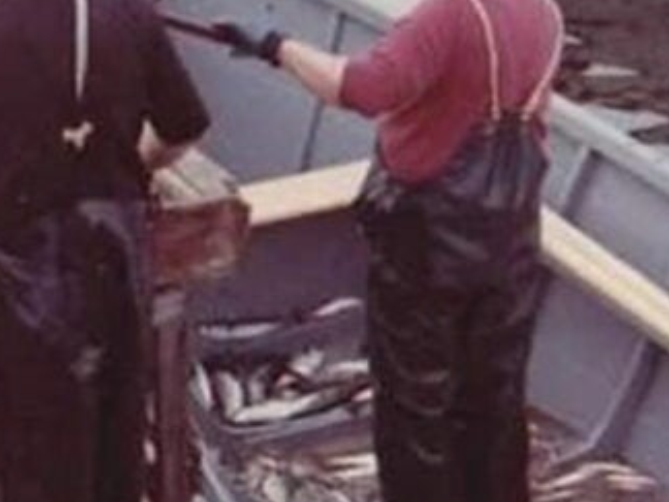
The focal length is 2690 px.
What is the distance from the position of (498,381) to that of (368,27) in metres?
3.30

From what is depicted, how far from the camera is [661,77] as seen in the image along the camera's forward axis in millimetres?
18854

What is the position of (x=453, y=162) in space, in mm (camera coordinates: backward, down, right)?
(-7082, -233, 310)

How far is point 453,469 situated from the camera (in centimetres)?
768

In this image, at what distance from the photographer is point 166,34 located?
19.2 feet

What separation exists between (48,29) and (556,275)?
4.02 m

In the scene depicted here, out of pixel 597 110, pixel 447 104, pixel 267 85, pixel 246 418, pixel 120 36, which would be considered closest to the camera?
pixel 120 36

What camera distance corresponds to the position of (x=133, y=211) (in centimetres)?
580

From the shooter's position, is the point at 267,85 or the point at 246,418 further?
the point at 267,85

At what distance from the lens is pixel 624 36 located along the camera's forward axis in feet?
64.3

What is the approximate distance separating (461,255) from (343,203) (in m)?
2.40

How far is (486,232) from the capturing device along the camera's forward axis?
7.16 metres

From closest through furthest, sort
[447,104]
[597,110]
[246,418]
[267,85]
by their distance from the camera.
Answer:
[447,104] < [246,418] < [267,85] < [597,110]

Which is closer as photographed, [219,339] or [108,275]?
[108,275]

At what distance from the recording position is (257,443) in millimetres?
9098

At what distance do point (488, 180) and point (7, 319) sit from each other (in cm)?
180

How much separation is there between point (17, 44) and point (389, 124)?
1.75 meters

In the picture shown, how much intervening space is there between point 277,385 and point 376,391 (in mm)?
1883

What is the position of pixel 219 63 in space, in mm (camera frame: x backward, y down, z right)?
(-11273, -789, -480)

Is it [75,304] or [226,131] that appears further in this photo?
[226,131]

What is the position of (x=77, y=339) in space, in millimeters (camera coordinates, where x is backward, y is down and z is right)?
(-5756, 191, -551)

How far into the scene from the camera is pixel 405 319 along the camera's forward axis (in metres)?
7.34

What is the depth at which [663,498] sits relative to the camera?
8774 mm
